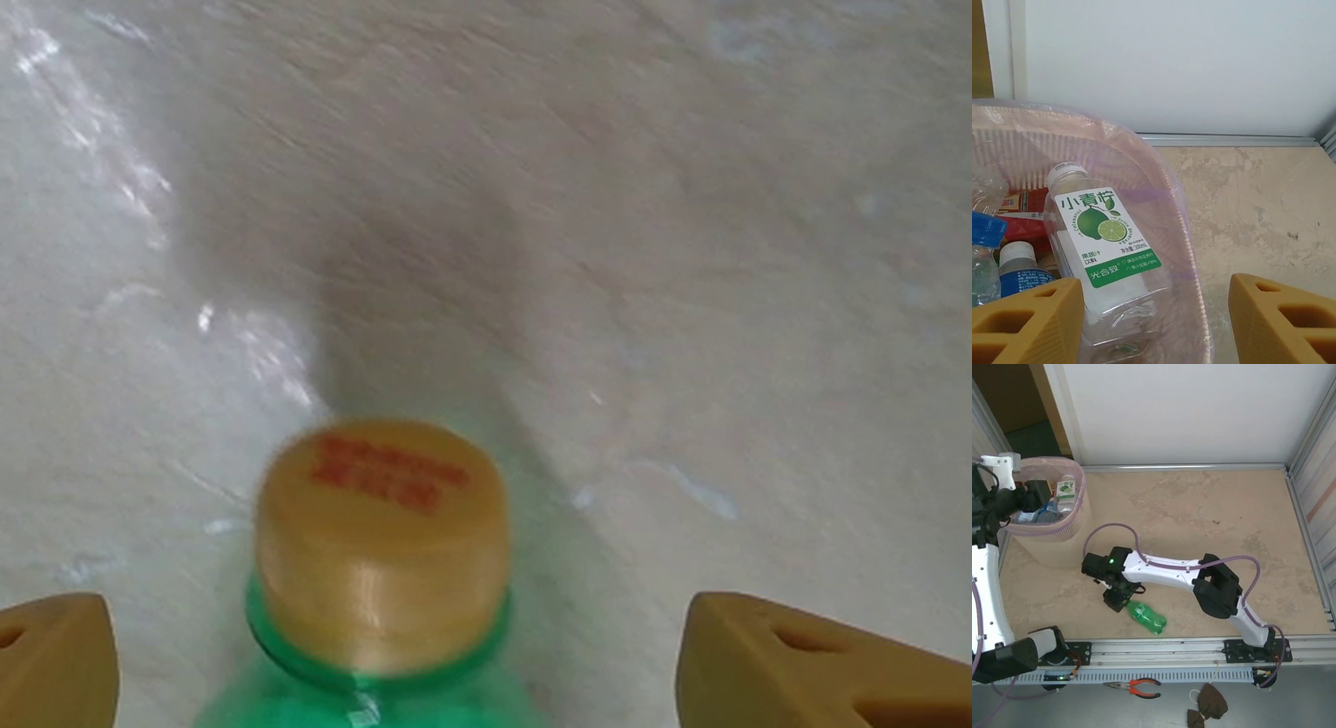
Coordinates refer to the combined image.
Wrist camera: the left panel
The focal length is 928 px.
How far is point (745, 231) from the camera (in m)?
0.126
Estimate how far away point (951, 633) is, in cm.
15.2
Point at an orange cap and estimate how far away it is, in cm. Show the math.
Location: (381, 544)
Edges: (380, 421), (380, 677)
Span in pixels = 677 - 421 = 256 px
True span ≈ 2.9 cm
Depth = focal length · true span / span in pixels = 928 · 2.9 / 256 = 10.5 cm
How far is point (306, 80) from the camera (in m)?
0.120
